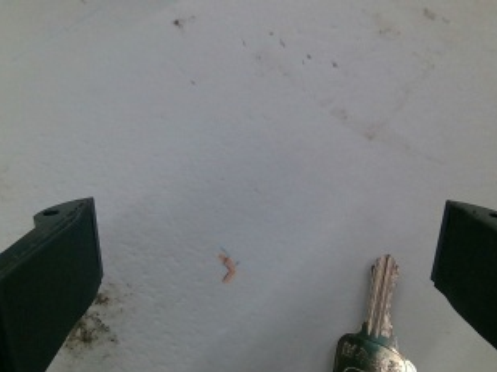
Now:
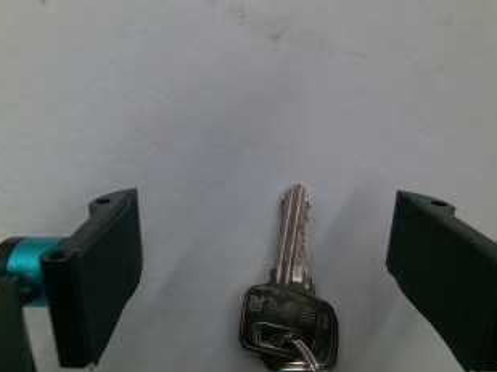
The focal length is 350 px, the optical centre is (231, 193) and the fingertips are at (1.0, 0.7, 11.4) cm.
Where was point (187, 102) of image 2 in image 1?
[296, 174]
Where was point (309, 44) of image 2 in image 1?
[397, 146]
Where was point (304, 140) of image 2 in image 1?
[391, 220]
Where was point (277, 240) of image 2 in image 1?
[367, 298]
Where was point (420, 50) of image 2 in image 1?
[487, 165]
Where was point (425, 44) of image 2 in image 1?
[491, 161]
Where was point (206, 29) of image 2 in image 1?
[316, 122]
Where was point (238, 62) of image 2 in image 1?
[340, 150]
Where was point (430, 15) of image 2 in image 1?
[494, 140]
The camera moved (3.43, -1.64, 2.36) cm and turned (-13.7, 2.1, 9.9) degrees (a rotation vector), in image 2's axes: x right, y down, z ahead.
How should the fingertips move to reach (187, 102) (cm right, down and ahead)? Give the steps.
Same point in image 1: (296, 174)
Lens distortion: small
With the camera's turn undone = (296, 174) rotated by (13.7, -2.1, -9.9) degrees = (274, 78)
Shift in x = 274 - 187 = 87 px
Pixels from centre = 274 - 231 = 43 px
Depth = (focal length * move right - pixels from centre * move ahead) / shift = (350 * 3.43 - 43 * 2.36) / 87 = (1200.5 - 101.48) / 87 = 1099.02 / 87 = 12.6 cm
Right of the camera = (x - centre x) * depth / focal length = (187 - 231) * 12.6 / 350 = -1.6 cm
Down from the camera = (y - centre y) * depth / focal length = (102 - 193) * 12.6 / 350 = -3.3 cm
Offset = (right, down, depth) - fingertips = (-1.6, -3.3, 12.6) - (1.0, 0.7, 11.4) = (-2.6, -4.0, 1.2) cm
Between the fingers? no
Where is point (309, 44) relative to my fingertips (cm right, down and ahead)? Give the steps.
Same point in image 1: (397, 146)
Lens distortion: small
With the camera's turn undone = (397, 146) rotated by (13.7, -2.1, -9.9) degrees = (375, 29)
Shift in x = 375 - 309 = 66 px
Pixels from centre = 375 - 231 = 144 px
Depth = (focal length * move right - pixels from centre * move ahead) / shift = (350 * 3.43 - 144 * 2.36) / 66 = (1200.5 - 339.84) / 66 = 860.66 / 66 = 13.0 cm
Right of the camera = (x - centre x) * depth / focal length = (309 - 231) * 13.0 / 350 = 2.9 cm
Down from the camera = (y - centre y) * depth / focal length = (44 - 193) * 13.0 / 350 = -5.5 cm
Offset = (right, down, depth) - fingertips = (2.9, -5.5, 13.0) - (1.0, 0.7, 11.4) = (1.9, -6.2, 1.6) cm
Between the fingers? no
